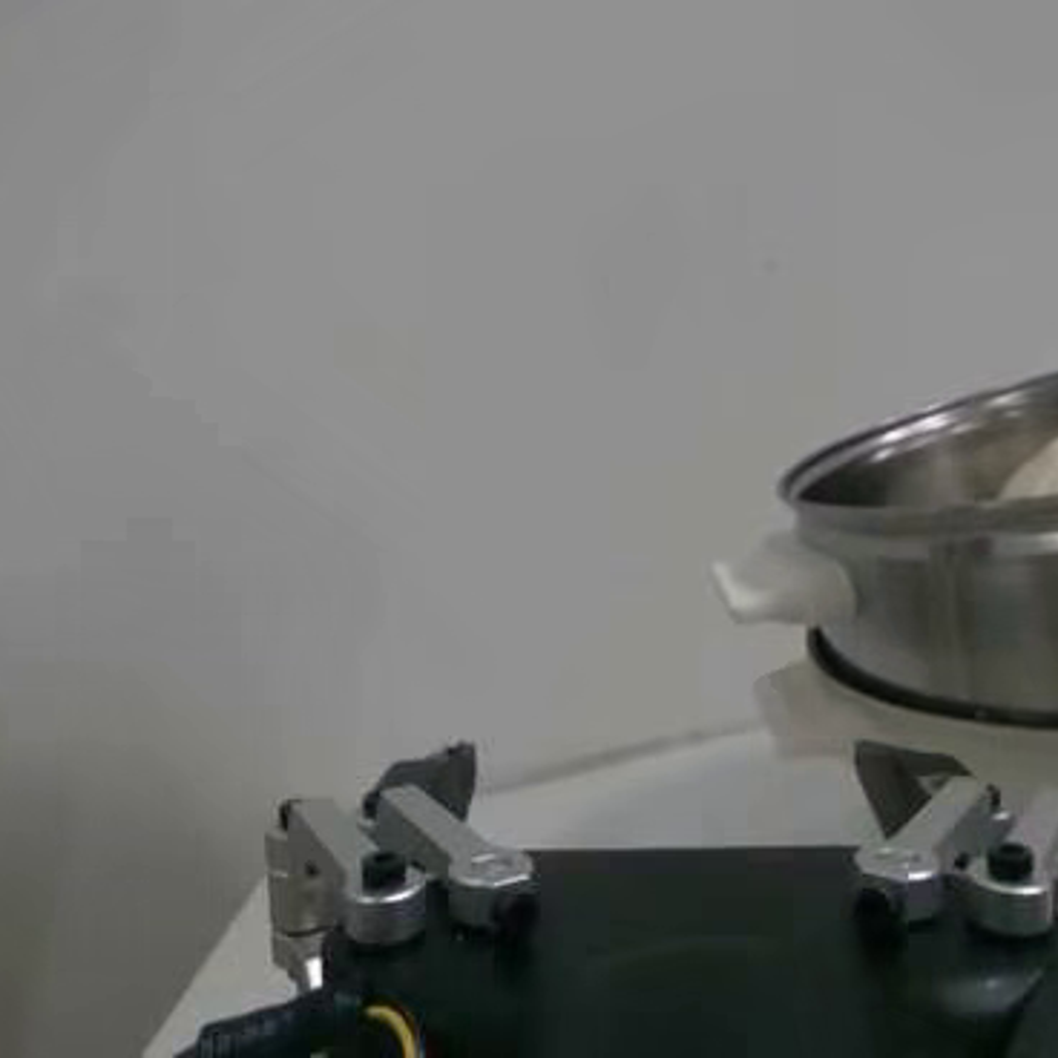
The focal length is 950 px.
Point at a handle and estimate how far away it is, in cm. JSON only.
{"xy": [786, 585], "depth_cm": 35.7}
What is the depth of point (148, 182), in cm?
64.4
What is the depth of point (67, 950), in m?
0.761
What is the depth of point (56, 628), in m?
0.707
